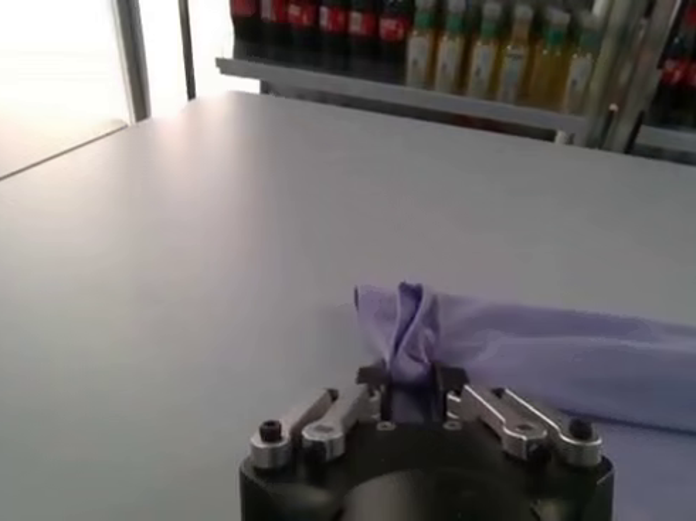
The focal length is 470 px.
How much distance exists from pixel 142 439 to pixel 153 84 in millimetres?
2050

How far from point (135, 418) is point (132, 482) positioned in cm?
2.9

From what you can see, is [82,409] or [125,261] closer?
[82,409]

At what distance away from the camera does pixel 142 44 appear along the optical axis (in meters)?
1.851

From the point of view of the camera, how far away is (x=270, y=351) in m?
0.232

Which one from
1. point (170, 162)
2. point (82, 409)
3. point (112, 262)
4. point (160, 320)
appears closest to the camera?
point (82, 409)

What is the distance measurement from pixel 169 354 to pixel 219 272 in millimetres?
67

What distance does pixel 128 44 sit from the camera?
184.0 cm

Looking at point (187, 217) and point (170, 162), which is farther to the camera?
point (170, 162)

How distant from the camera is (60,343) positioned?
228mm

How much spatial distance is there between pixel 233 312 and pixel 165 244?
0.260ft

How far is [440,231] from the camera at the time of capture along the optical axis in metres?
0.333

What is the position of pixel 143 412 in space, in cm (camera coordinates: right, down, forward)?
(-8.5, 6.4, 20.0)

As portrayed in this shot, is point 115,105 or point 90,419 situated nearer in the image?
point 90,419

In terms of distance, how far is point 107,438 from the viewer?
0.623ft

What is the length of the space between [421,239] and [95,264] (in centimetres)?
20.2

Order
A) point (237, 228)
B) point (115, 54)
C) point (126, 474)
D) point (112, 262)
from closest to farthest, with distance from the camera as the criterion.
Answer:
point (126, 474)
point (112, 262)
point (237, 228)
point (115, 54)

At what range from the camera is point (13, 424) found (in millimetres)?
193

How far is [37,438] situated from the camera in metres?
0.188

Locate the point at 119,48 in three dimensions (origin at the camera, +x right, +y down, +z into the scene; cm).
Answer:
(-86.8, -80.9, 185.6)

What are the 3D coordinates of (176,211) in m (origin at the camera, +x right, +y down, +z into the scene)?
(-0.117, -0.033, 0.331)

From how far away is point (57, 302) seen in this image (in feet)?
0.822

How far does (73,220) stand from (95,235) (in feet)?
0.083
